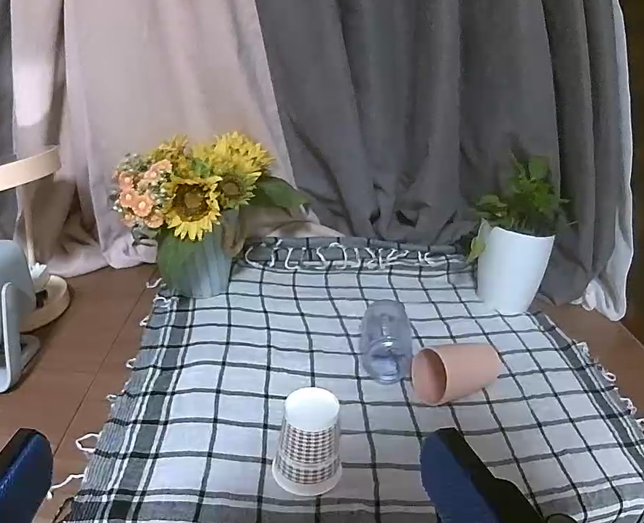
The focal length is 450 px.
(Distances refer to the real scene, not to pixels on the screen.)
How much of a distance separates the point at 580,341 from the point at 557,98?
1.422ft

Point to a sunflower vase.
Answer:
[196,257]

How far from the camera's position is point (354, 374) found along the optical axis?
58.9 cm

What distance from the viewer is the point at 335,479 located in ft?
1.36

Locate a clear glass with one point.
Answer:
(384, 341)

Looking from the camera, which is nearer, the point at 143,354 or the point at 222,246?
the point at 143,354

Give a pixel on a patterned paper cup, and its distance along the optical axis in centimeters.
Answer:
[308, 452], 38.6 centimeters

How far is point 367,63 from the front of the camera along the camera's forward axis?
0.73 meters

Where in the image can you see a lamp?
(13, 174)

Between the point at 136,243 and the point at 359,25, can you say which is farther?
the point at 136,243

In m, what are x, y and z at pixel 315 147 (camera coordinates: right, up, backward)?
(-0.008, 0.218, -0.845)

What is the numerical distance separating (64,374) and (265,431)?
0.31m

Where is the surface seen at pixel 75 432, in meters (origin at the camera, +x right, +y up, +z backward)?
(-0.287, -0.202, -0.444)

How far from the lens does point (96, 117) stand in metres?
0.70

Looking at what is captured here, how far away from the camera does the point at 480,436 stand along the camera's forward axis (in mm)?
488

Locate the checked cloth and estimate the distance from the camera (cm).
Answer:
(213, 365), 58.3 cm

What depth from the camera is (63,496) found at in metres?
0.36

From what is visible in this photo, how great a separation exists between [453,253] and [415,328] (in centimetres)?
27.6

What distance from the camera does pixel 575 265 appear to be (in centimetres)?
77.9

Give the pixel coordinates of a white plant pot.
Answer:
(513, 270)

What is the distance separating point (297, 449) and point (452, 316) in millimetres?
441

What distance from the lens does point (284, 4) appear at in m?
0.70

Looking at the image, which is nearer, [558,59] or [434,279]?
[558,59]
